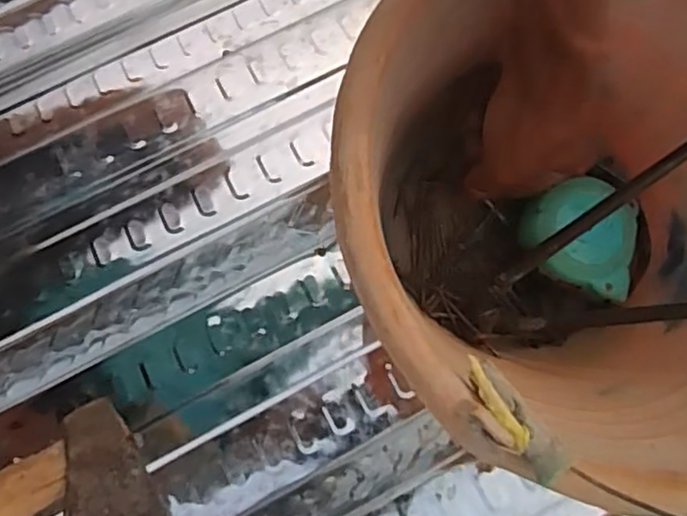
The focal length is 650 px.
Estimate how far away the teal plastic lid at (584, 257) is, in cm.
43.4
